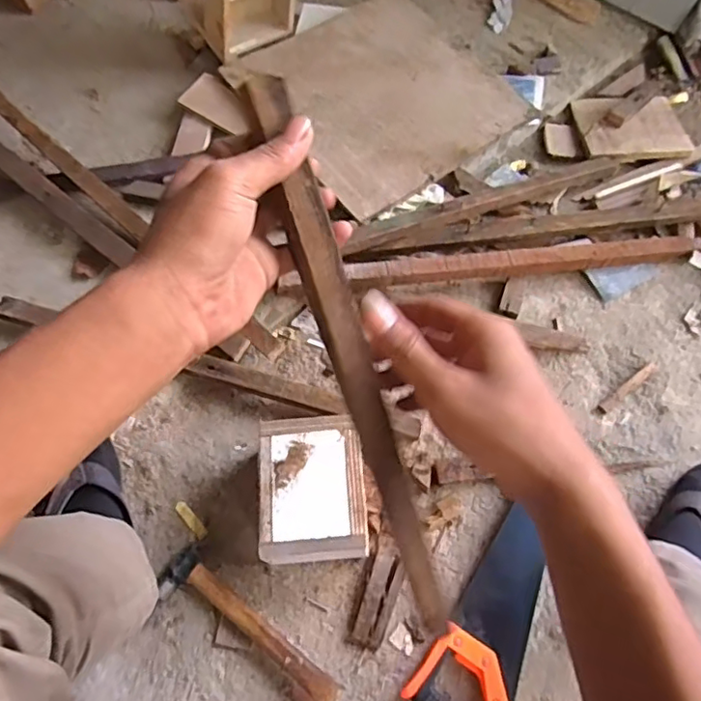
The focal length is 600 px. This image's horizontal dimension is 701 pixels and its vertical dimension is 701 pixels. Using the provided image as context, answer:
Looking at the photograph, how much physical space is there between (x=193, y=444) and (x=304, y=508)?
21.4cm

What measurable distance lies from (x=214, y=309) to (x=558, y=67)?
0.999 m

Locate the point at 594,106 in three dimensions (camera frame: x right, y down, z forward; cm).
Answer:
(42.4, -42.4, 103.8)

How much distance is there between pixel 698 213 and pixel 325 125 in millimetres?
599

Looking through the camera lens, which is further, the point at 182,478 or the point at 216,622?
the point at 182,478

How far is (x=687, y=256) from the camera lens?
941 mm

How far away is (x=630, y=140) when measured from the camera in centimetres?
100.2

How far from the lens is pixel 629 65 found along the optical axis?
1.078 m

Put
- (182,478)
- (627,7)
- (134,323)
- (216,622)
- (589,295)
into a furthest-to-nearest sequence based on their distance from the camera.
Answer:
1. (627,7)
2. (589,295)
3. (182,478)
4. (216,622)
5. (134,323)

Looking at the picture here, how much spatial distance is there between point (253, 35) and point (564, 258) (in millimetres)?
639

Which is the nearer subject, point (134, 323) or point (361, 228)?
point (134, 323)

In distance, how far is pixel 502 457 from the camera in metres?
0.281

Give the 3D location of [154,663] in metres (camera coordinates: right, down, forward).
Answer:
(-0.233, 0.373, 0.710)

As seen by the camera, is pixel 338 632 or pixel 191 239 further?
pixel 338 632

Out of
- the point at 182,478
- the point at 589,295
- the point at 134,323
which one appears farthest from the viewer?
the point at 589,295

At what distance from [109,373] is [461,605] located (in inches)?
24.09

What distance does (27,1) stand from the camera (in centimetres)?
108.1

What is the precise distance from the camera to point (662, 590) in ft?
0.831

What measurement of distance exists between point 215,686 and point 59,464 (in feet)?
1.799

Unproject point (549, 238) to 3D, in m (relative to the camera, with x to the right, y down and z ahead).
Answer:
(0.303, -0.171, 0.908)

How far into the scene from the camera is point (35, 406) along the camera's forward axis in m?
0.249

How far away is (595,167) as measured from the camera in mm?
974

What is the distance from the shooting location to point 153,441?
80.8 centimetres
